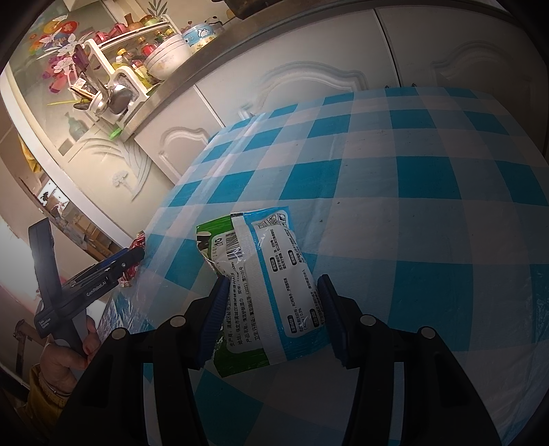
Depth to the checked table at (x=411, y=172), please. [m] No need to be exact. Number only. 0.16
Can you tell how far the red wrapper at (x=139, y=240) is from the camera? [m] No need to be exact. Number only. 0.24
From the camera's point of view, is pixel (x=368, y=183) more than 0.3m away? no
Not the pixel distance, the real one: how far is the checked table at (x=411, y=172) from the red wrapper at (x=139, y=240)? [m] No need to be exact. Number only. 0.33
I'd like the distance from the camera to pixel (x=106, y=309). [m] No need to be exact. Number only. 0.25
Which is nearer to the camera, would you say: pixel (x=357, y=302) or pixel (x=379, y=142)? pixel (x=357, y=302)
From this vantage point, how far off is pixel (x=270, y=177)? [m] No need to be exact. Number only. 0.24
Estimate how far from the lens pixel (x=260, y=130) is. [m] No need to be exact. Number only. 0.35
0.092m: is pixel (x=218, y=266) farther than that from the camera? yes
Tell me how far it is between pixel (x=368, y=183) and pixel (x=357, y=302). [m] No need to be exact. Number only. 0.10
